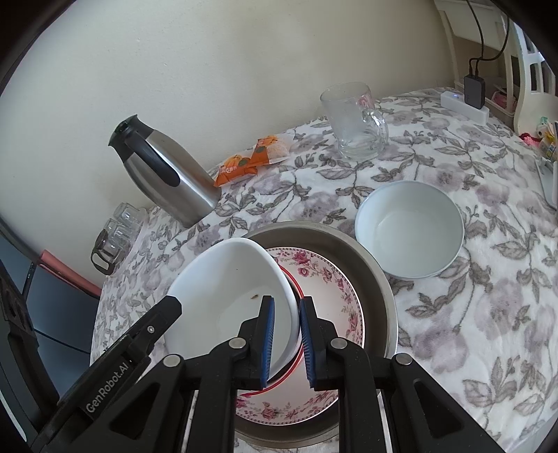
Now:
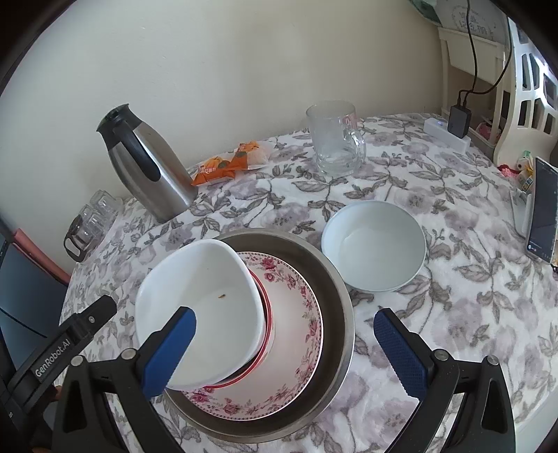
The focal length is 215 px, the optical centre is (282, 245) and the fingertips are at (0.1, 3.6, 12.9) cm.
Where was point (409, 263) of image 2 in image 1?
[447, 245]
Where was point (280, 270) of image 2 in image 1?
[315, 264]
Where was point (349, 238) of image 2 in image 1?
[383, 223]
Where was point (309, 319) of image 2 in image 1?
[348, 313]
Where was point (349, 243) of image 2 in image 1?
[383, 228]
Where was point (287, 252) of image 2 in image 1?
[320, 244]
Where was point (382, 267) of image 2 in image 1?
[419, 252]
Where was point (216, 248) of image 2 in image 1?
[242, 246]
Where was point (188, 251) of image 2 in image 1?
[214, 253]
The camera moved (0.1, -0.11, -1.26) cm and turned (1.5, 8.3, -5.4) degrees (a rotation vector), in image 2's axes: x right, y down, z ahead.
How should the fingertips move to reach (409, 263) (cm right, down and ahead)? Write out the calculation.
In image 1: (447, 245)
Lens distortion: too large to triangulate
Estimated depth ≈ 20.0 cm
Right of the camera ≈ 13.5 cm
Down from the camera ≈ 1.9 cm
Offset = (right, down, depth) - fingertips = (13.5, 1.9, 20.0) - (0.1, 3.6, 12.9) = (13.4, -1.7, 7.1) cm
Between the fingers? no
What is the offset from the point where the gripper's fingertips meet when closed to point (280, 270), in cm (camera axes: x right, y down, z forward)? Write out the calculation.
In image 1: (315, 264)
Lens distortion: small
With the camera's turn undone = (315, 264) rotated by (-1.5, -8.3, 5.4) degrees = (282, 271)
Parallax in x = 282 - 280 = 2 px, too small to triangulate
Estimated depth ≈ 22.2 cm
Right of the camera = (x - centre x) · depth / focal length = (280 - 282) · 22.2 / 215 = -0.2 cm
Down from the camera = (y - centre y) · depth / focal length = (270 - 245) · 22.2 / 215 = 2.6 cm
Offset = (right, down, depth) - fingertips = (-0.2, 2.6, 22.2) - (0.1, 3.6, 12.9) = (-0.3, -1.0, 9.3) cm
Between the fingers? no
